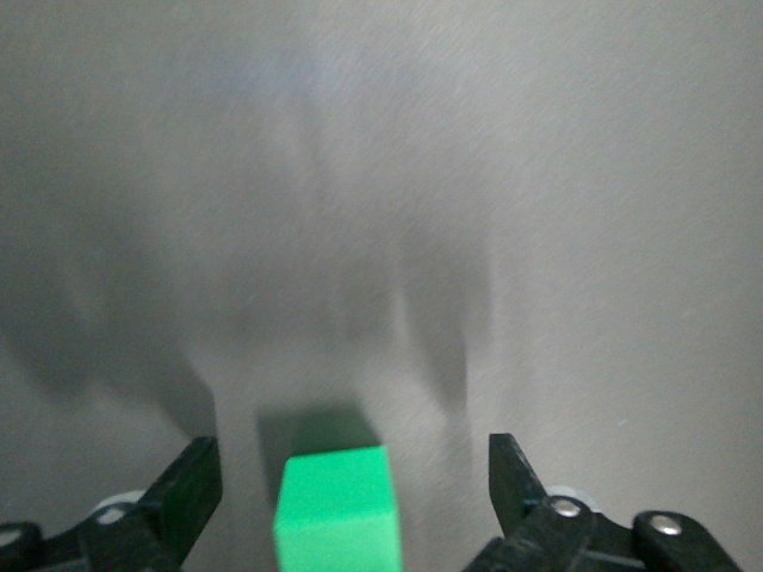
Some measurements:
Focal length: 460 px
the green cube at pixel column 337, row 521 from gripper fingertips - 3.2 cm
